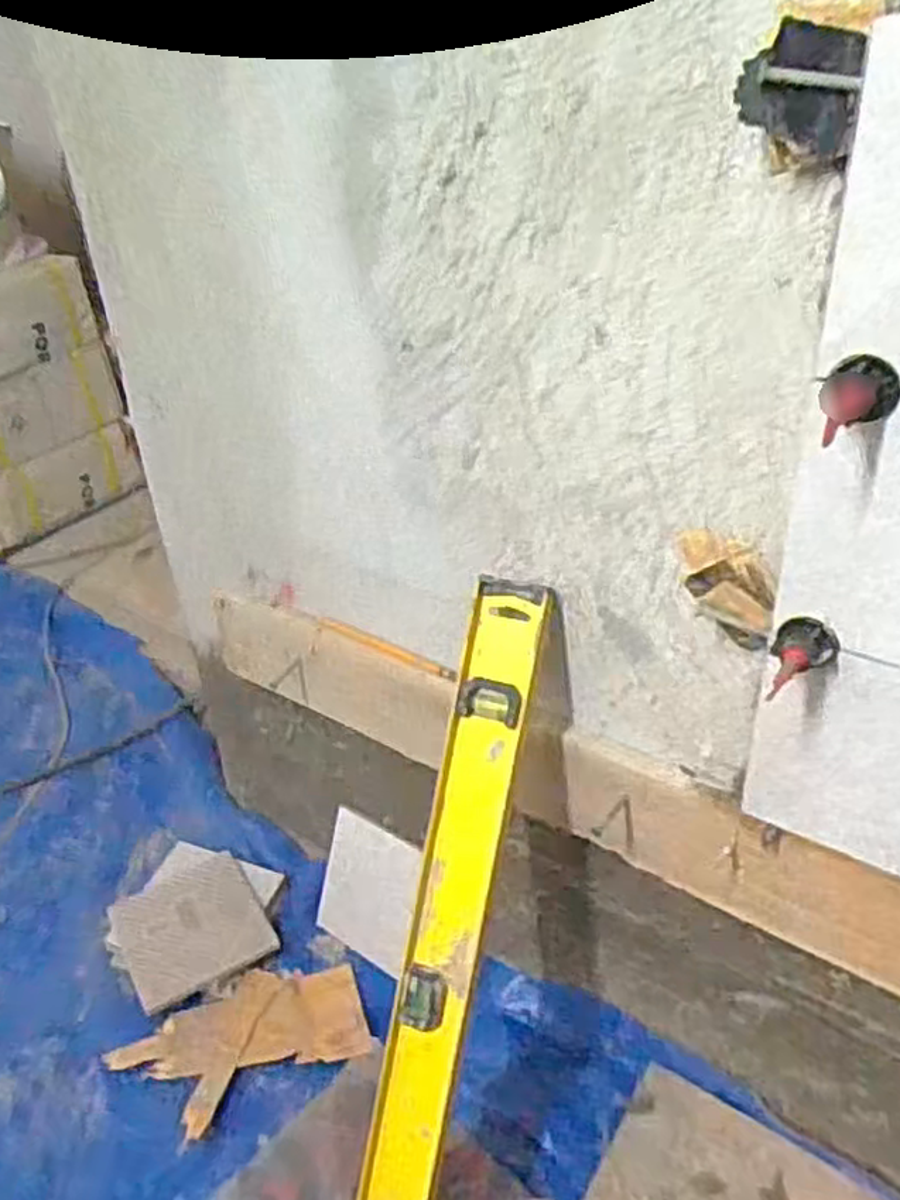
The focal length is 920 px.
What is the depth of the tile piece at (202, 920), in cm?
100.5
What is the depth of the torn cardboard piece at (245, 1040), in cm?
90.2
